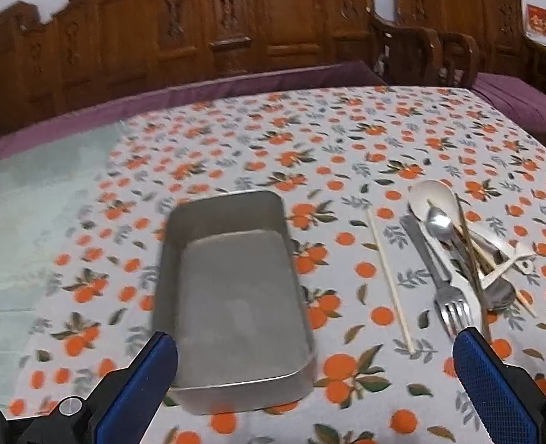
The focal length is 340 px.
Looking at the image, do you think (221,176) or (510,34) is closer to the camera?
(221,176)

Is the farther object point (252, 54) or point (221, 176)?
point (252, 54)

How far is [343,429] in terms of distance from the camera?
21.6 centimetres

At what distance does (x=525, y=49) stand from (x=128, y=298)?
1.849 meters

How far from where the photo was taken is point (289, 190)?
452 millimetres

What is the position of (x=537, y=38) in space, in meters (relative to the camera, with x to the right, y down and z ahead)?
(1.287, -0.964, 1.145)

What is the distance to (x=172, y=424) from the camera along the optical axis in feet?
0.756

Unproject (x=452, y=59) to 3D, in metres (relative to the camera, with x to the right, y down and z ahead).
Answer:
(0.562, -0.536, 0.904)

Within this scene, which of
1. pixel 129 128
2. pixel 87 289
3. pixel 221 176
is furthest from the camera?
pixel 129 128

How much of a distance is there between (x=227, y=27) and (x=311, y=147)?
38.77 inches

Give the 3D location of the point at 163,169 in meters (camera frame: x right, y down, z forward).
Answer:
(-0.178, -0.084, 0.530)

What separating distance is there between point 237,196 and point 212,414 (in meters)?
0.218

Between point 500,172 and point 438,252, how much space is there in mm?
240

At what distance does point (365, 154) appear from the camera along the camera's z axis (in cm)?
50.6

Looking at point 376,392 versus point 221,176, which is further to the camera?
point 221,176

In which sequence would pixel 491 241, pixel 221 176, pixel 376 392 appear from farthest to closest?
pixel 221 176, pixel 491 241, pixel 376 392

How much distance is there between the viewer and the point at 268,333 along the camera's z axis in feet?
0.947

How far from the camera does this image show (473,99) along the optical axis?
69.5 cm

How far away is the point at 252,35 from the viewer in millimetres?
1234

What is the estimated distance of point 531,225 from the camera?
1.161 ft

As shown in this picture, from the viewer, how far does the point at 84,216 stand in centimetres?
45.9

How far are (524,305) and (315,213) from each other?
26.2 cm

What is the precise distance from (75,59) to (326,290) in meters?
1.521
